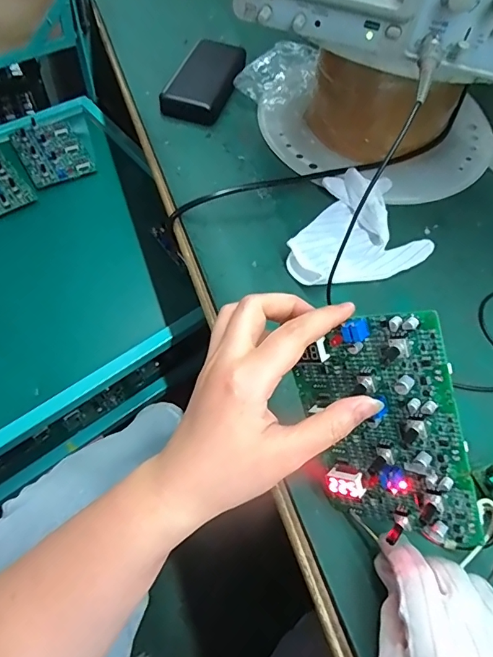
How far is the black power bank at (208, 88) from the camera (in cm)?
61.8
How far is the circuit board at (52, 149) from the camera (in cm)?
79.0
